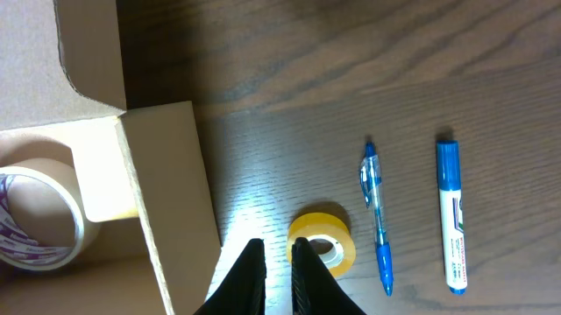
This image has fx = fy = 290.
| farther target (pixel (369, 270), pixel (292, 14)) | Pixel (369, 270) |
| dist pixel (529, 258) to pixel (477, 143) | 123mm |
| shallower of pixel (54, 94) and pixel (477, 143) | Pixel (54, 94) |
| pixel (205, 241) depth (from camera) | 213mm |
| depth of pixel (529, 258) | 250mm |
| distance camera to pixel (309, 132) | 223mm |
